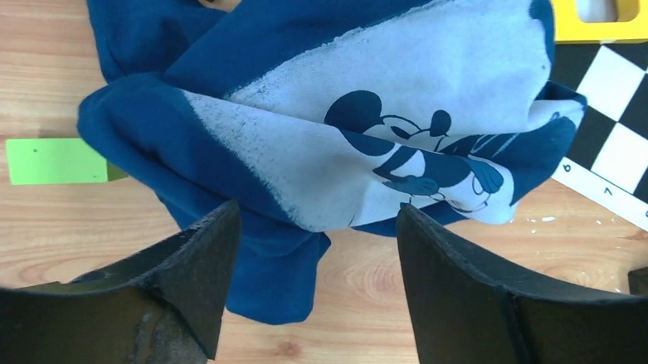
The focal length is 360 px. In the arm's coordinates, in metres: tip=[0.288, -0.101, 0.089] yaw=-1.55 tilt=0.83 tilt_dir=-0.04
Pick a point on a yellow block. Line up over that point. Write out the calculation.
Yellow block: at (645, 21)
Going straight down, the gripper lands at: (317, 206)
Offset right in the picture: about 0.189 m
Offset up in the picture: about 0.100 m
Picture right, in the arm's axes = (cos(yaw), sin(yaw)) = (cos(-1.55), sin(-1.55)) = (0.021, -1.000)
Picture up, in the arm's axes = (-sin(yaw), cos(yaw)) = (1.000, 0.021)
Move = offset right * picture right + offset up * picture up = 0.189 * (0.021, -1.000) + 0.100 * (1.000, 0.021) = (0.104, -0.187) m
Target = tip + move = (0.288, -0.101) + (0.104, -0.187) = (0.392, -0.288) m
Distance to move = sqrt(0.104^2 + (-0.187)^2) = 0.214 m
Lined up already (within 0.02 m)? 0.214 >= 0.02, so no
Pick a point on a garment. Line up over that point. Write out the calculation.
Garment: at (343, 100)
Going straight down, the gripper lands at: (317, 206)
Offset right in the picture: about 0.011 m
Offset up in the picture: about 0.046 m
Picture right, in the arm's axes = (cos(yaw), sin(yaw)) = (cos(-1.55), sin(-1.55)) = (0.021, -1.000)
Picture up, in the arm's axes = (-sin(yaw), cos(yaw)) = (1.000, 0.021)
Move = offset right * picture right + offset up * picture up = 0.011 * (0.021, -1.000) + 0.046 * (1.000, 0.021) = (0.046, -0.010) m
Target = tip + move = (0.288, -0.101) + (0.046, -0.010) = (0.334, -0.111) m
Distance to move = sqrt(0.046^2 + (-0.010)^2) = 0.047 m
Lined up already (within 0.02 m)? 0.047 >= 0.02, so no
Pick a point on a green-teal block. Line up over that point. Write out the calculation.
Green-teal block: at (47, 161)
Going straight down, the gripper lands at: (317, 206)
Offset right in the picture: about -0.141 m
Offset up in the picture: about 0.016 m
Picture right, in the arm's axes = (cos(yaw), sin(yaw)) = (cos(-1.55), sin(-1.55)) = (0.021, -1.000)
Picture up, in the arm's axes = (-sin(yaw), cos(yaw)) = (1.000, 0.021)
Move = offset right * picture right + offset up * picture up = -0.141 * (0.021, -1.000) + 0.016 * (1.000, 0.021) = (0.013, 0.141) m
Target = tip + move = (0.288, -0.101) + (0.013, 0.141) = (0.301, 0.040) m
Distance to move = sqrt(0.013^2 + 0.141^2) = 0.142 m
Lined up already (within 0.02 m)? 0.142 >= 0.02, so no
